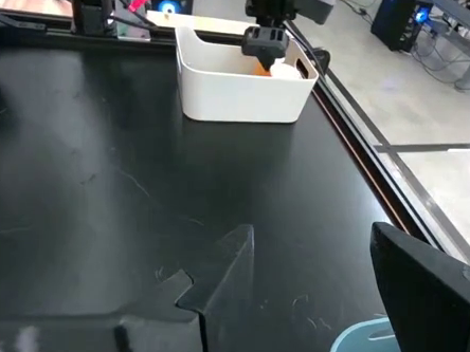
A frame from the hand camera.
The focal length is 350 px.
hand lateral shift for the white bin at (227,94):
left by 3.6 inches
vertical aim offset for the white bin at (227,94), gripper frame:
up by 0.2 inches
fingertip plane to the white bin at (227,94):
15.0 inches
